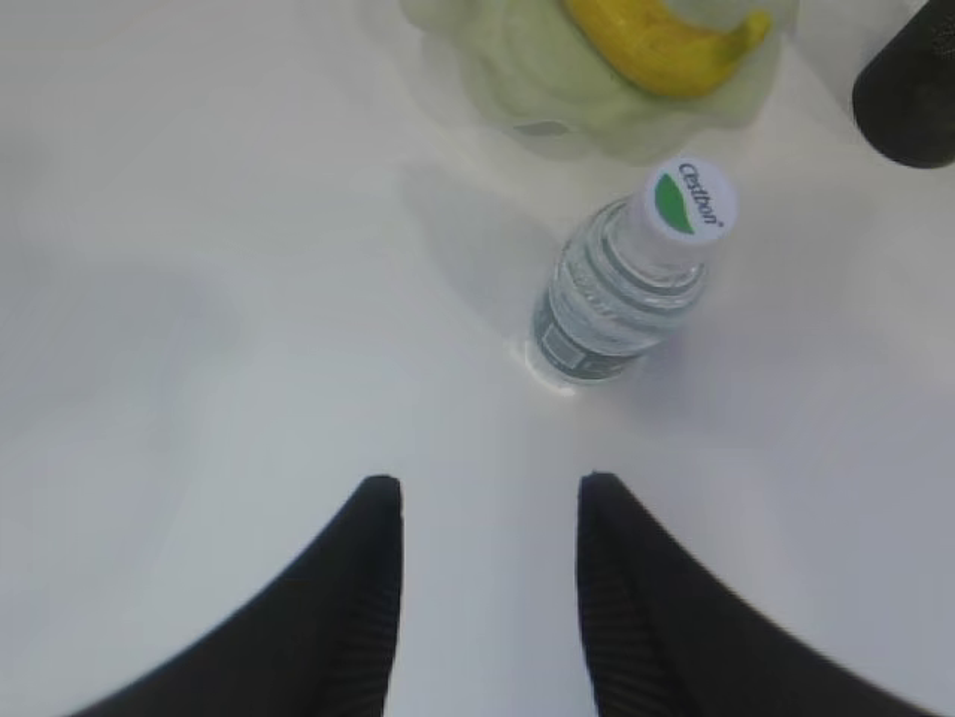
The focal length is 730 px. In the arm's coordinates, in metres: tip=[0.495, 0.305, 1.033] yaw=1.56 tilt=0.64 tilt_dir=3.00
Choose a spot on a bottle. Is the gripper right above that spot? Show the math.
Bottle: at (628, 280)
Going straight down, the gripper lands at: (432, 532)
Gap right in the image ≈ 0.065 m
Gap up in the image ≈ 0.091 m
Image right, in the arm's axes = (cos(yaw), sin(yaw)) = (cos(1.56), sin(1.56)) = (0.011, 1.000)
Image up, in the arm's axes = (-sin(yaw), cos(yaw)) = (-1.000, 0.011)
Move = gap right × image right + gap up × image up = 0.065 × (0.011, 1.000) + 0.091 × (-1.000, 0.011) = (-0.090, 0.066) m
New position = tip + move = (0.495, 0.305) + (-0.090, 0.066) = (0.405, 0.371) m
Distance to move = √((-0.090)² + 0.066²) = 0.112 m
Lined up (within 0.02 m)? 0.112 ≥ 0.02, so no
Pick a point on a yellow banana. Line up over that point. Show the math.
Yellow banana: at (667, 56)
Going straight down, the gripper lands at: (432, 532)
Gap right in the image ≈ 0.119 m
Gap up in the image ≈ 0.253 m
Image right, in the arm's axes = (cos(yaw), sin(yaw)) = (cos(1.56), sin(1.56)) = (0.011, 1.000)
Image up, in the arm's axes = (-sin(yaw), cos(yaw)) = (-1.000, 0.011)
Move = gap right × image right + gap up × image up = 0.119 × (0.011, 1.000) + 0.253 × (-1.000, 0.011) = (-0.252, 0.122) m
New position = tip + move = (0.495, 0.305) + (-0.252, 0.122) = (0.243, 0.427) m
Distance to move = √((-0.252)² + 0.122²) = 0.280 m
Already lined up (within 0.02 m)? 0.280 ≥ 0.02, so no
